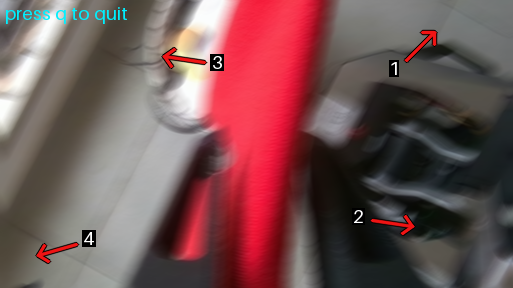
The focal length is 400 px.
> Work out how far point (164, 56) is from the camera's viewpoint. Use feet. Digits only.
2.9
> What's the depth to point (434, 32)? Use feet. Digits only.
4.2
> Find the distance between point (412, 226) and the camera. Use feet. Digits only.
3.2
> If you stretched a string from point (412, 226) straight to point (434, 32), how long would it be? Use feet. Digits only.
2.2
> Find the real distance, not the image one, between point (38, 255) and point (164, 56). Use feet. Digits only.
2.7
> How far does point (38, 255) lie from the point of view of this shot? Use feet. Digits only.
4.0
